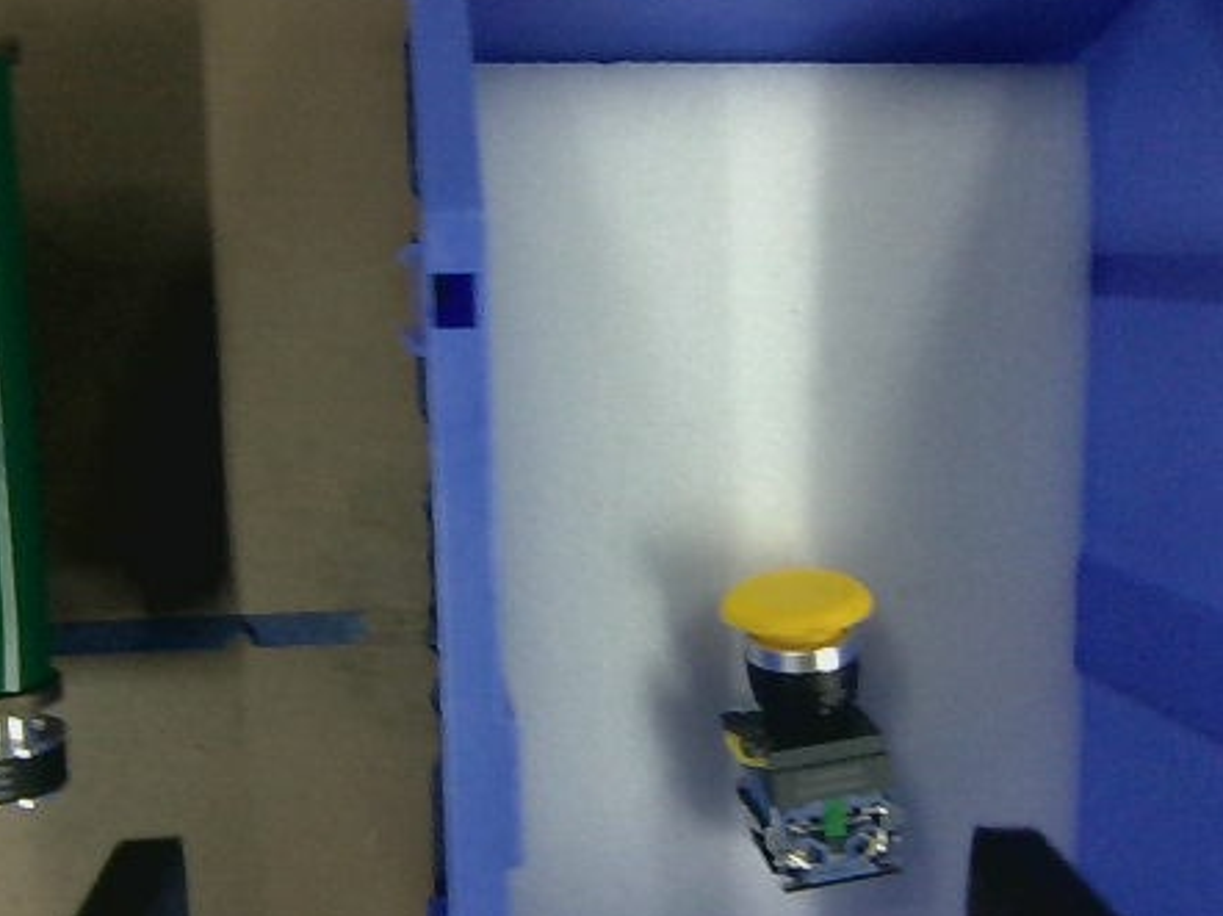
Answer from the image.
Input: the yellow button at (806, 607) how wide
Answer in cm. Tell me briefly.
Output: The breadth of the yellow button at (806, 607) is about 3.8 centimetres.
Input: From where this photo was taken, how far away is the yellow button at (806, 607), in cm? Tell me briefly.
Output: The yellow button at (806, 607) has a depth from the camera of 33.3 centimetres.
